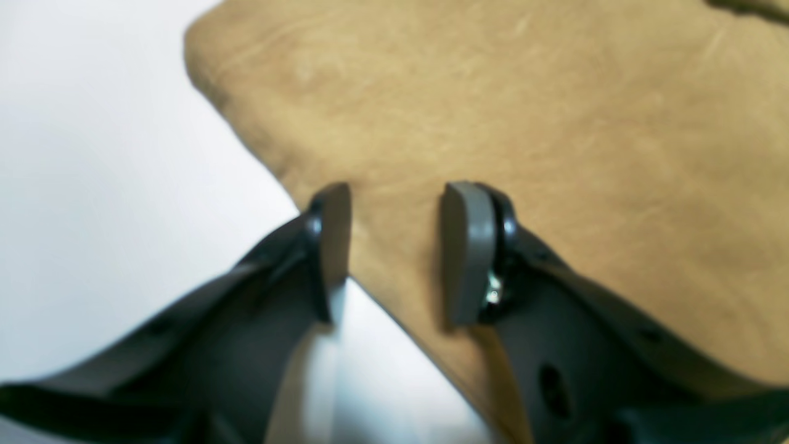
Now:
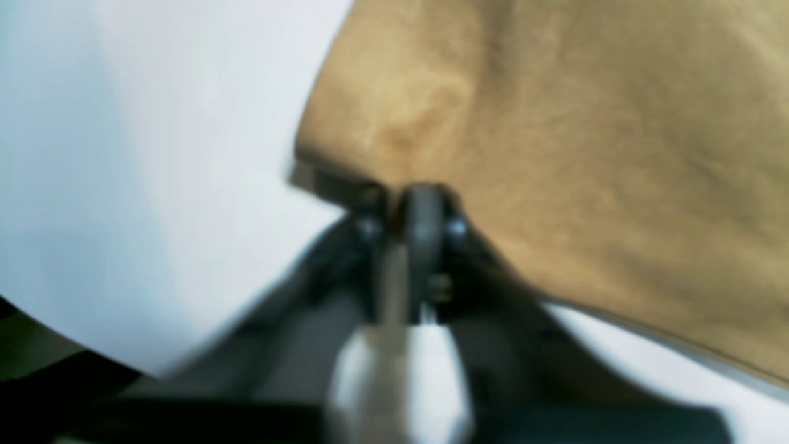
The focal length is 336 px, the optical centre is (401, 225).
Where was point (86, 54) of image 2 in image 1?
out of view
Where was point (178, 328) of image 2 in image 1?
out of view
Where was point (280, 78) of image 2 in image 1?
out of view
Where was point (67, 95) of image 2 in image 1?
out of view
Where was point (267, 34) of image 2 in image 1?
out of view
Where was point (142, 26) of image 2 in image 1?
out of view
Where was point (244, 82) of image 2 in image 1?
out of view
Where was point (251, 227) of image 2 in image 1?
out of view
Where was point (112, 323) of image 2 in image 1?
out of view
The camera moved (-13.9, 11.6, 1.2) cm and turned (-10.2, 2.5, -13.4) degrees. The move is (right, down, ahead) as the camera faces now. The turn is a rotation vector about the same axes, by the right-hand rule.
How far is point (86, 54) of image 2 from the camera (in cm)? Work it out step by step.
In image 1: out of view, so can't triangulate
Depth ≈ 11.6 cm
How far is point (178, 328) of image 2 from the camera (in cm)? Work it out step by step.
In image 1: out of view, so can't triangulate
Depth ≈ 13.0 cm
